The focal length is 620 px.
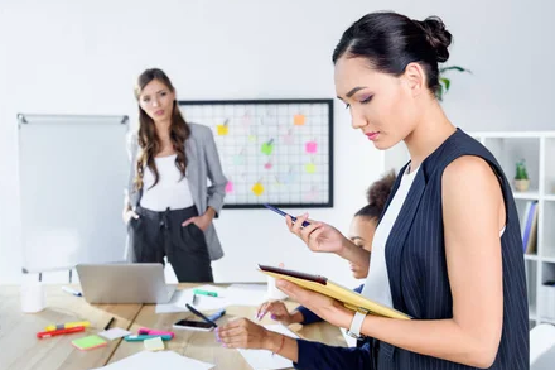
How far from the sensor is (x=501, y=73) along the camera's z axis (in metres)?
4.02

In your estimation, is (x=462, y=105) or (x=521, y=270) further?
(x=462, y=105)

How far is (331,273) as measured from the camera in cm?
407

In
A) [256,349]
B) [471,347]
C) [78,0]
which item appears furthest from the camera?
[78,0]

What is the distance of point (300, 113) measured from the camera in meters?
3.94

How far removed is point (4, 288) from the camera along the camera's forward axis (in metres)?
2.36

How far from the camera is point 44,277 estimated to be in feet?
12.8

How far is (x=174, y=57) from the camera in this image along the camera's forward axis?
3891 mm

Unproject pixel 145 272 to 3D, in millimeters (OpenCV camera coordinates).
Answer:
(-440, 291, 2032)

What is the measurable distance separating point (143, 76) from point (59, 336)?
1.55 metres

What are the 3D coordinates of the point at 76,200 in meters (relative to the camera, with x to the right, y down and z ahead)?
(-1.18, 0.09, 3.55)

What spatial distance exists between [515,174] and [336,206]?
42.6 inches

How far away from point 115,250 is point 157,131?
96 centimetres

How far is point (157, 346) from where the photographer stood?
1641mm

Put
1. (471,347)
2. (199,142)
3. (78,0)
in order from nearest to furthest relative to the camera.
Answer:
1. (471,347)
2. (199,142)
3. (78,0)

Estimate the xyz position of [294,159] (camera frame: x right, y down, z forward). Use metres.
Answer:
(0.11, -0.16, 3.97)

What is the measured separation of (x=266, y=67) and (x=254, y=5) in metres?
0.39

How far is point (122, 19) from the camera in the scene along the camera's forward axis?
3867 millimetres

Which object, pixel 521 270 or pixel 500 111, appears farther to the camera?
pixel 500 111

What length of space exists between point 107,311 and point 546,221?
95.7 inches

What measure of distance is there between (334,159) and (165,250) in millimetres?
1426

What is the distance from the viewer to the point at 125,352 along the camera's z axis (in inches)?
63.8
